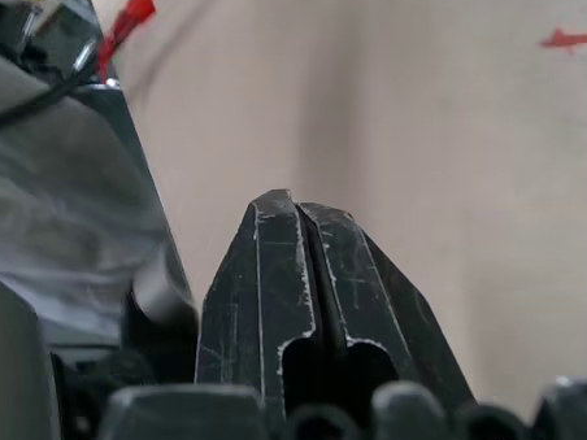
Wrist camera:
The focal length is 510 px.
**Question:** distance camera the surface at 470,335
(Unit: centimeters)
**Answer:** Somewhere near 15.3 centimeters.

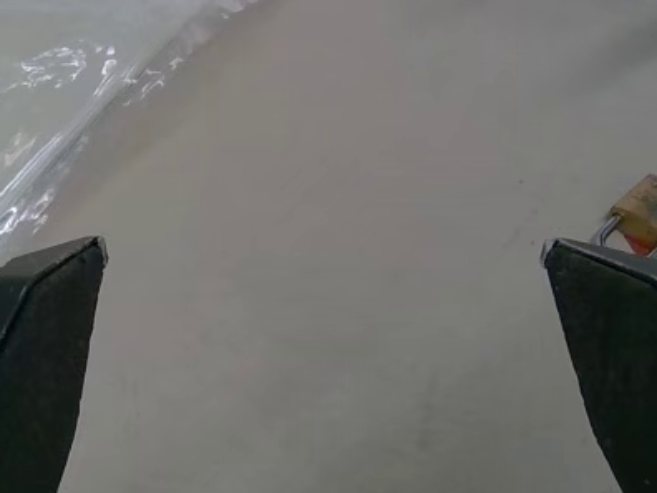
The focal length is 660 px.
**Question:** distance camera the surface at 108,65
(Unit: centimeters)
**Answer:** Somewhere near 27.4 centimeters.

